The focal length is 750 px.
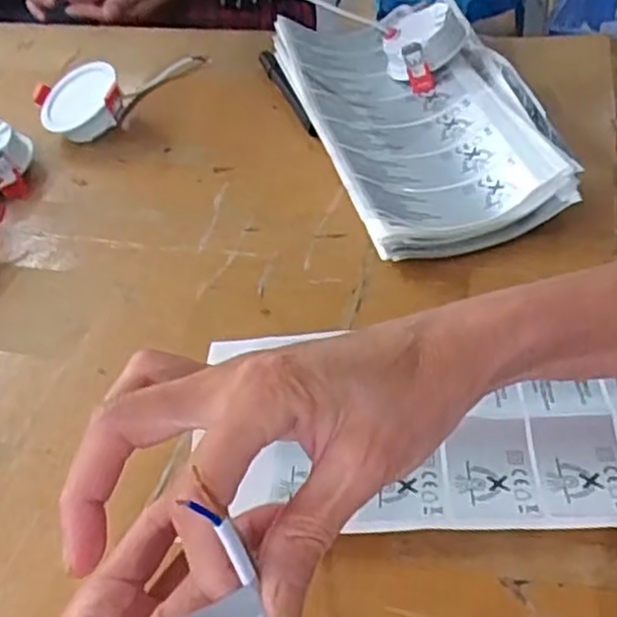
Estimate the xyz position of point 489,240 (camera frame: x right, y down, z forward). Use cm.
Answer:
(11.4, -4.3, 46.9)

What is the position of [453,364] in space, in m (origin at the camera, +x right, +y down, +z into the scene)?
(0.049, 0.019, 0.253)

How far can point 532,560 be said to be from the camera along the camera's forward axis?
1.063 feet

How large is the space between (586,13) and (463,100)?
1.76 m

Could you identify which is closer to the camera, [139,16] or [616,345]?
[616,345]

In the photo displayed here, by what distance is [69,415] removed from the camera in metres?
0.41

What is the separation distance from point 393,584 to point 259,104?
1.443ft

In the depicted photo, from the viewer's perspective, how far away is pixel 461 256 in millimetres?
467

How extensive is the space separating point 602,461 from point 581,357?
0.290 feet

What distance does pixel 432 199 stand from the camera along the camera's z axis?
1.600ft

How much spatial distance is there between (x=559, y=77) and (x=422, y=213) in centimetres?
22.5

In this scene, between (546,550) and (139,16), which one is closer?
(546,550)

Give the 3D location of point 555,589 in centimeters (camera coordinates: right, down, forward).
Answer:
(10.3, 11.7, 31.4)

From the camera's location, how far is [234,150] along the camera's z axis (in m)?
0.59

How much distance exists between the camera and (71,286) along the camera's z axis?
48.9 cm

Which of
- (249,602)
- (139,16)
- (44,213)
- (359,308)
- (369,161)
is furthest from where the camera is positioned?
(139,16)

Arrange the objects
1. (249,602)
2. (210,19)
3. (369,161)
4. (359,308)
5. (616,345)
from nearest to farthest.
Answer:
(249,602) < (616,345) < (359,308) < (369,161) < (210,19)

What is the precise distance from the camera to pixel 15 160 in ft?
1.90

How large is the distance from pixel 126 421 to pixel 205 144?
40.1 centimetres

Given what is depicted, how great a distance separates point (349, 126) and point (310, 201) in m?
0.07

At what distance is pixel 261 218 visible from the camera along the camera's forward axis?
524mm

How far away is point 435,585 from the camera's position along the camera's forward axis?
1.058ft

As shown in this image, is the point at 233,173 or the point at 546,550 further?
the point at 233,173
